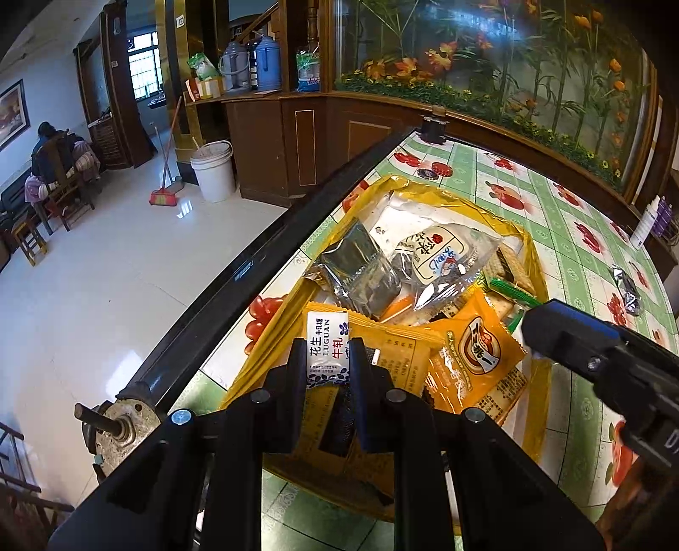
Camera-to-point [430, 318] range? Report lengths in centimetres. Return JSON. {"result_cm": 17.2}
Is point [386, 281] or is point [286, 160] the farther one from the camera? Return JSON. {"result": "point [286, 160]"}
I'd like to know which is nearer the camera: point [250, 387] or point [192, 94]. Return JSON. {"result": "point [250, 387]"}
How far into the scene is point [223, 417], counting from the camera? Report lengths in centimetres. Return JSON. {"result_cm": 7.1}
